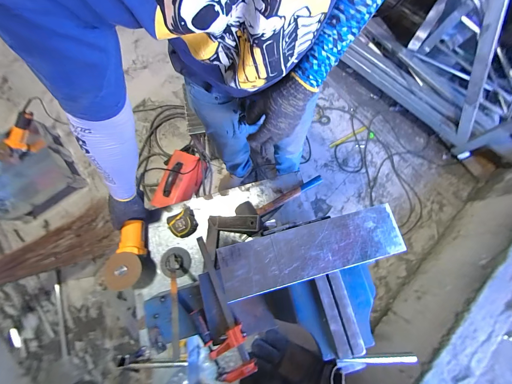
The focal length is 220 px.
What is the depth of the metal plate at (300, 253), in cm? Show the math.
Endpoints: (222, 276), (398, 227)
Actual span: about 36.7 cm
Span in pixels = sqrt((398 - 222)^2 + (276 - 227)^2) = 183 px
Distance from the camera = focal length * actual span / span in pixels = 220 * 36.7 / 183 = 44.1 cm
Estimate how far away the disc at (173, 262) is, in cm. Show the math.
Endpoints: (176, 246), (176, 278)
Actual span: about 9.9 cm
Span in pixels = 278 - 246 = 32 px
Distance from the camera = focal length * actual span / span in pixels = 220 * 9.9 / 32 = 68.1 cm
